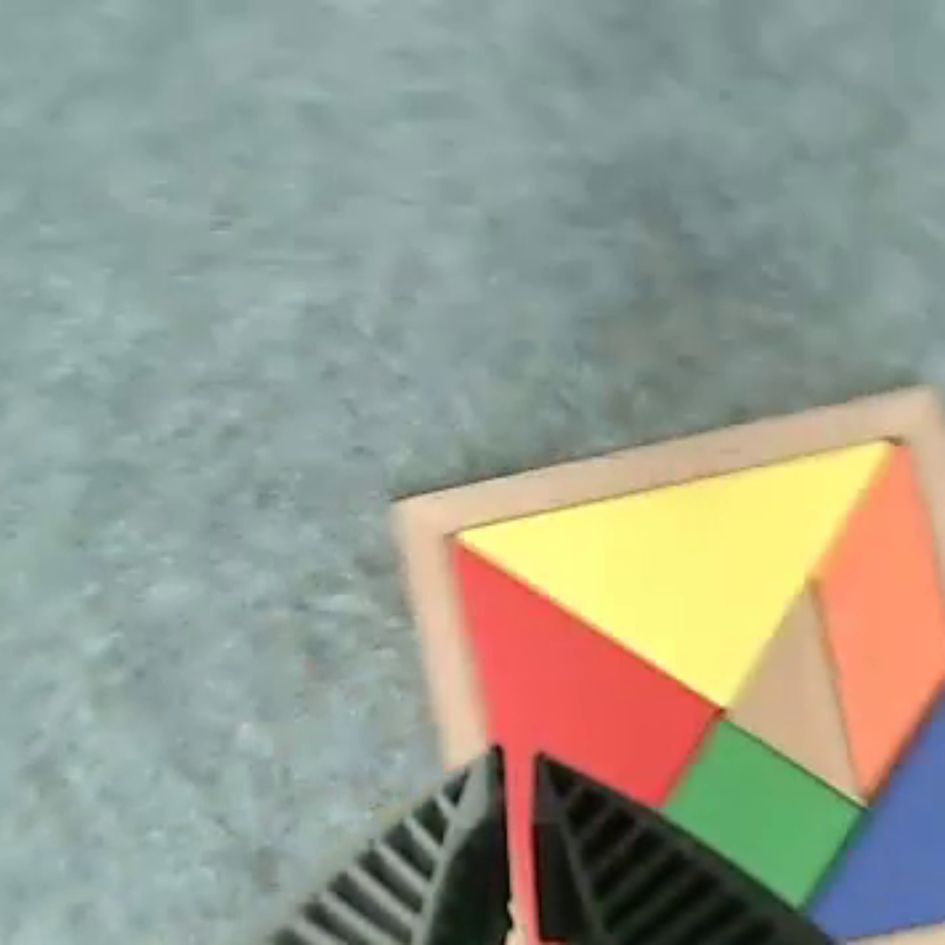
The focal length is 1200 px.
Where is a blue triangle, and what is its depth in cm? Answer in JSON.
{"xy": [927, 840], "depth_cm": 24.5}
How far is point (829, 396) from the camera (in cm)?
25.5
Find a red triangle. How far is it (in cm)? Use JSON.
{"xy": [556, 707], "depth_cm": 24.0}
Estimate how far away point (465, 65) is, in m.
0.252
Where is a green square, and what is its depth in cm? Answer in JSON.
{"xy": [760, 805], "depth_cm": 24.3}
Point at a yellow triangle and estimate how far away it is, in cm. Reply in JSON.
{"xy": [672, 561], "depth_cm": 24.1}
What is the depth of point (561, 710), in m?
0.240
